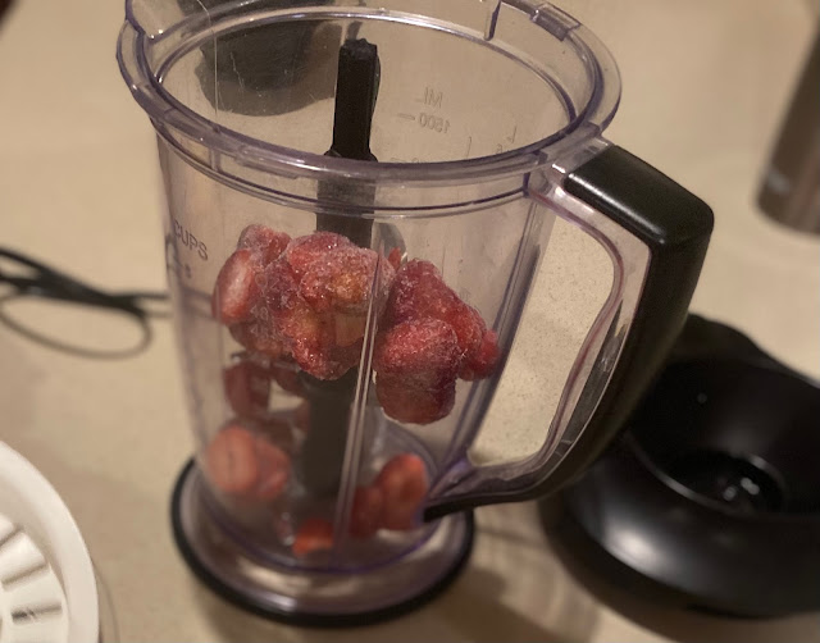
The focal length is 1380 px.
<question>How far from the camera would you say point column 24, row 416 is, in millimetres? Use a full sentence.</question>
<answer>Looking through the camera, point column 24, row 416 is about 619 millimetres away.</answer>
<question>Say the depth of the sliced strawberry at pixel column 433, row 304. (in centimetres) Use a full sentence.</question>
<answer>From where the picture was taken, the sliced strawberry at pixel column 433, row 304 is about 50.8 centimetres away.</answer>
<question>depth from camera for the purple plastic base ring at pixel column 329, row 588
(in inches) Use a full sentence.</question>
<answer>From the lens, the purple plastic base ring at pixel column 329, row 588 is about 22.9 inches away.</answer>
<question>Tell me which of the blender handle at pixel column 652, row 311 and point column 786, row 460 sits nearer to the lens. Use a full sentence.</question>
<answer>Out of the blender handle at pixel column 652, row 311 and point column 786, row 460, closest to the camera is the blender handle at pixel column 652, row 311.</answer>
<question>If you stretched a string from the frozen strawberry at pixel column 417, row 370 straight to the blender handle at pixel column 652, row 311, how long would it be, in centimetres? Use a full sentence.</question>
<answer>The frozen strawberry at pixel column 417, row 370 and the blender handle at pixel column 652, row 311 are 8.9 centimetres apart.</answer>
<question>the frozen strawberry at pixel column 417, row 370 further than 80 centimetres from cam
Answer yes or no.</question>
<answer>no</answer>
